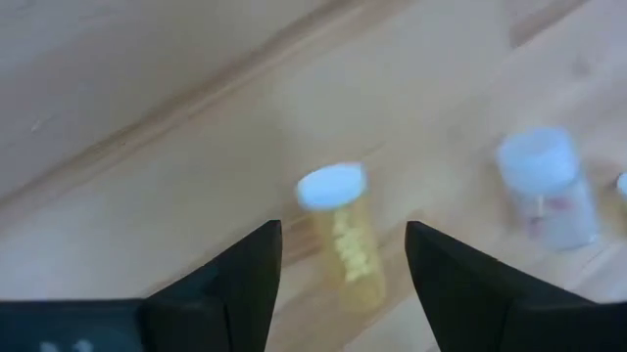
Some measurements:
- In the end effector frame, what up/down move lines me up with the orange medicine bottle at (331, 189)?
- Up 0.5 centimeters.
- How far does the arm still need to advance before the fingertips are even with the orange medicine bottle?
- About 2.9 centimeters.
